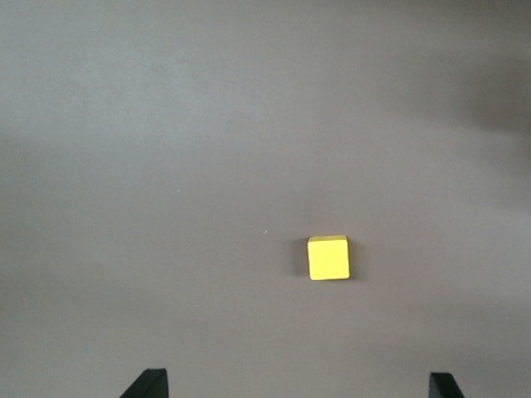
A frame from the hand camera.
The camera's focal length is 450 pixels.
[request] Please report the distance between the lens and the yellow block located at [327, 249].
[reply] 559 millimetres
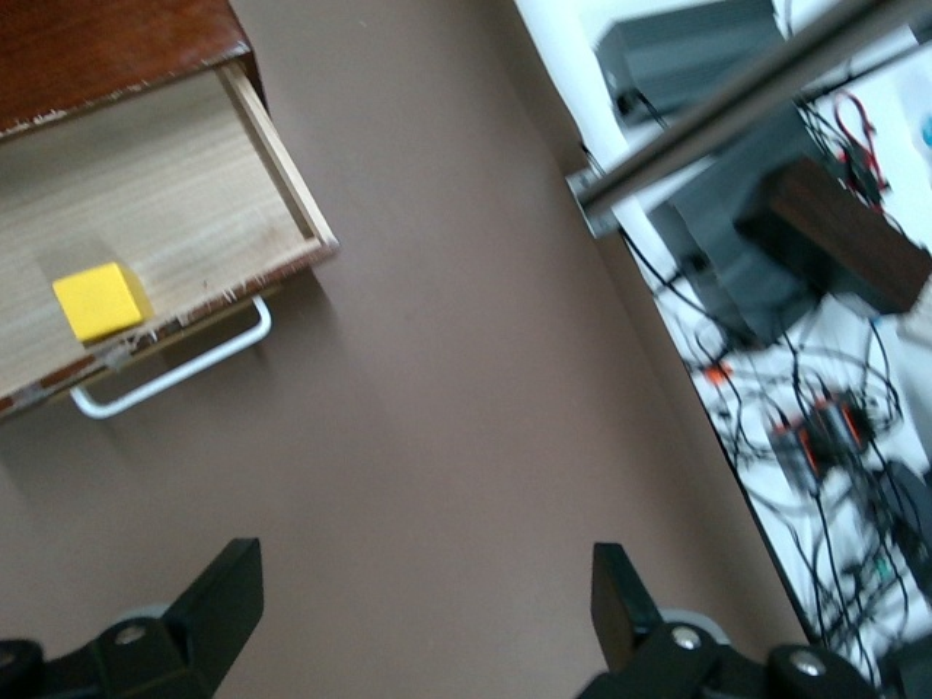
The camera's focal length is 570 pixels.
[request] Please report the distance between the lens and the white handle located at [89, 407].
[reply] 451 millimetres
